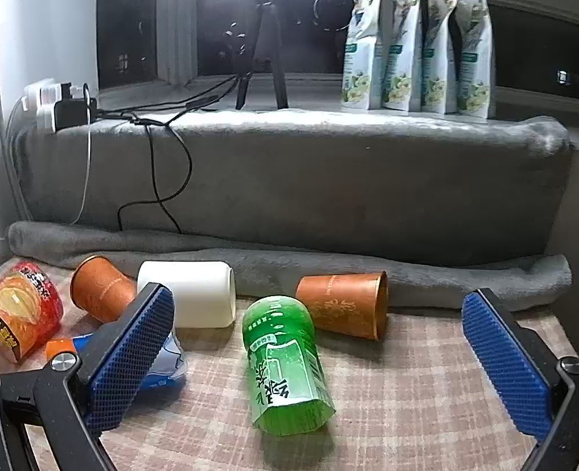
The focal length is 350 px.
Are the camera and the green cup seen at (285, 365) more than 6.6 in apart? Write 1 for yes and 0 for no. 1
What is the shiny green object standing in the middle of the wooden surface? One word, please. Cup
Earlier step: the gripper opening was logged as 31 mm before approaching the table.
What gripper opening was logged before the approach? 31 mm
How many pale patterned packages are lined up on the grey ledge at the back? Four
Which has the larger depth value, the desk seen at (427, 428) or the grey blanket seen at (291, 183)? The grey blanket.
Depth reading at the spot at pixel (470, 308) in inches? ~4.0 in.
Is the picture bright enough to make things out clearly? Yes, the scene is well lit and the objects are easy to see.
